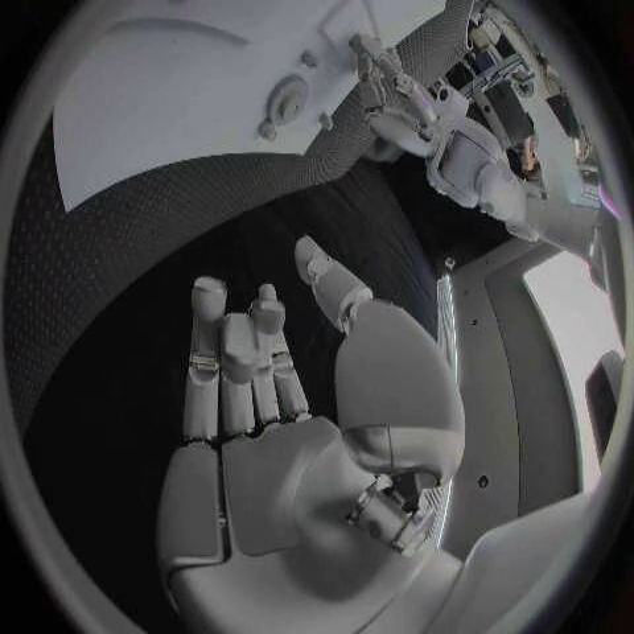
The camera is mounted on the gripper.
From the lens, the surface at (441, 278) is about 260.3 cm away.
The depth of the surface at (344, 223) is 122.6 cm.
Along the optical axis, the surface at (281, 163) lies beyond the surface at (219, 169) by 11.0 cm.
